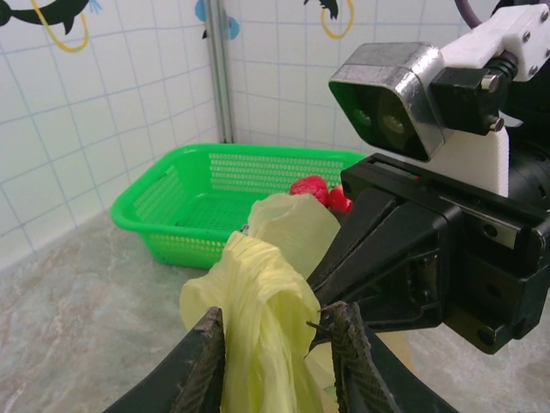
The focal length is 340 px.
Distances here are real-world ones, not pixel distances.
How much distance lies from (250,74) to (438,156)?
0.73 m

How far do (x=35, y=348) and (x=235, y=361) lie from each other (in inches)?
16.51

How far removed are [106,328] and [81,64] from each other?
0.43 m

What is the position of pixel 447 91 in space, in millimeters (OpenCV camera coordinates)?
(59, -40, 114)

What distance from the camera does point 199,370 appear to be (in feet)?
0.22

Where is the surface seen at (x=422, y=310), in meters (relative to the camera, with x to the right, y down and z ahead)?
(0.070, 0.048, 0.157)

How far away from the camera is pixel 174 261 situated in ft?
1.59

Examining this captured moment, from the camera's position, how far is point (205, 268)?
1.589ft

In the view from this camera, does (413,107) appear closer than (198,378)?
No

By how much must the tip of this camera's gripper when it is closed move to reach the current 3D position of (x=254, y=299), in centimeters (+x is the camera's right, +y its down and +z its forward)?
(-0.7, -0.5, 0.6)

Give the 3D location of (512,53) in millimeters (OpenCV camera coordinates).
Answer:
(83, -54, 116)

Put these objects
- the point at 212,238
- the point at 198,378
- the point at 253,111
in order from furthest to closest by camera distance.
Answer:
the point at 253,111, the point at 212,238, the point at 198,378

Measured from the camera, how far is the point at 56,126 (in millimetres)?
549

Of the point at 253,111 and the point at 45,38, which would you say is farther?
the point at 253,111

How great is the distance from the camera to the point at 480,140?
0.13 metres

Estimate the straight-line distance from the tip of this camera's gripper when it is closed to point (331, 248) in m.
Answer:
0.07

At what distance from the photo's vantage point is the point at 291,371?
0.09 metres

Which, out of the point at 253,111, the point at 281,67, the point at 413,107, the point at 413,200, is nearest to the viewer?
the point at 413,107

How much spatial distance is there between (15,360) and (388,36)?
29.68 inches

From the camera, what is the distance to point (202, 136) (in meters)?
0.86

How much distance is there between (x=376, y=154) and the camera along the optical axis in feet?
0.65

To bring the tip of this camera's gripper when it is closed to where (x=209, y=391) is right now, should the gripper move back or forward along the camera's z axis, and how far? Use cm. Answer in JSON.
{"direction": "back", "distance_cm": 1.8}

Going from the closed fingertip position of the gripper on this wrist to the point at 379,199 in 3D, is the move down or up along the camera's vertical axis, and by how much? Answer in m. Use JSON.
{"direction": "up", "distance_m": 0.037}

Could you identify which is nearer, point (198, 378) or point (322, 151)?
point (198, 378)

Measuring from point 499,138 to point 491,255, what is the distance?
0.05 metres

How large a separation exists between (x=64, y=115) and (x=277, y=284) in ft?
1.96

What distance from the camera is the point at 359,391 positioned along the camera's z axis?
0.227ft
